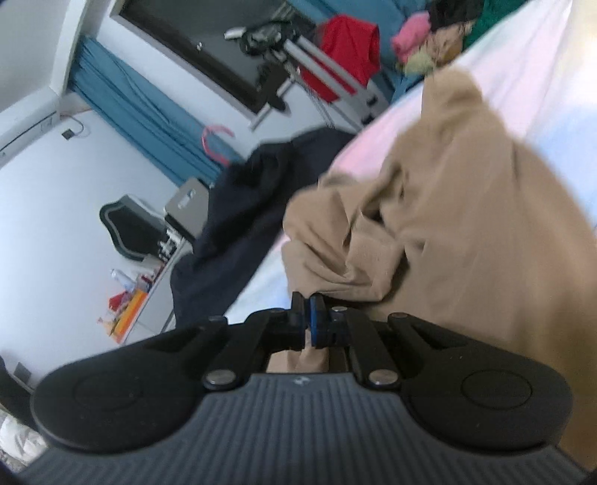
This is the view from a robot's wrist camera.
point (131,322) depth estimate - 95.9 centimetres
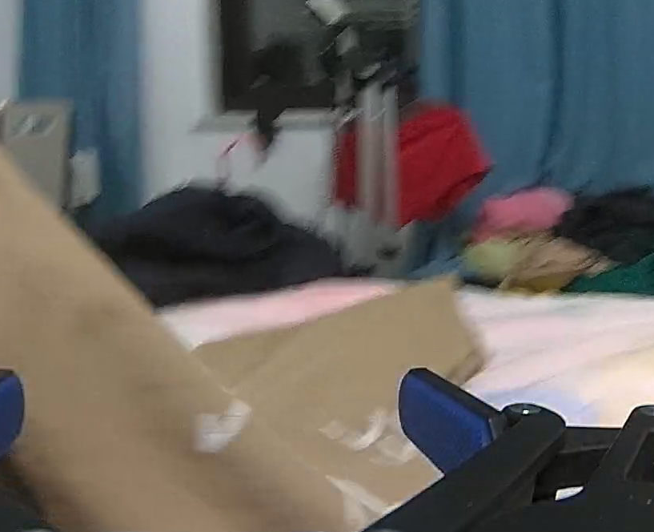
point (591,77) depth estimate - 150.1 centimetres
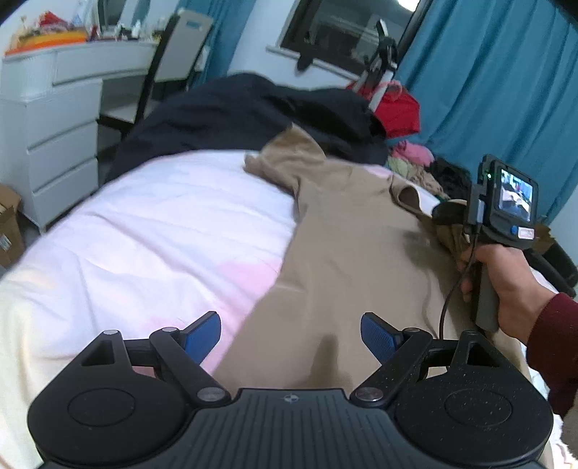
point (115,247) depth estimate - 19.2 centimetres
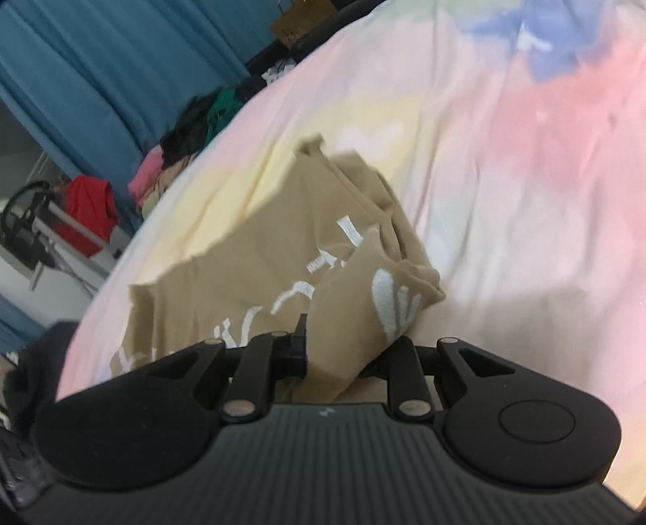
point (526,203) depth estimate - 13.6 centimetres
